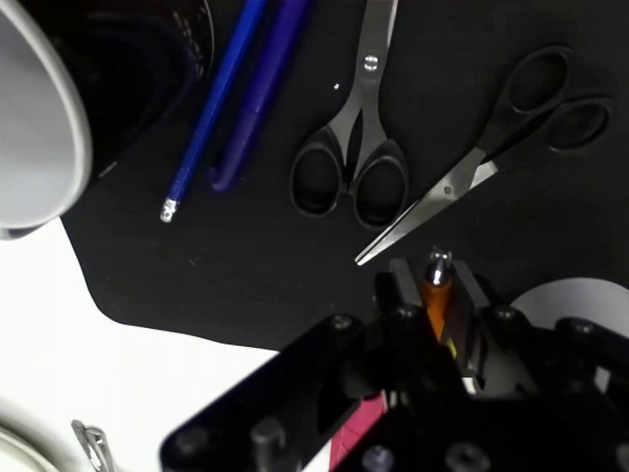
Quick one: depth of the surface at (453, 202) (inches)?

9.0

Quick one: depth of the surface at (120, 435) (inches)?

18.5

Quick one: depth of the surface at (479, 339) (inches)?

4.8

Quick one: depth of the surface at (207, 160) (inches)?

9.5

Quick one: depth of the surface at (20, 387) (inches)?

17.5

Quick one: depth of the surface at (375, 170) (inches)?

8.8

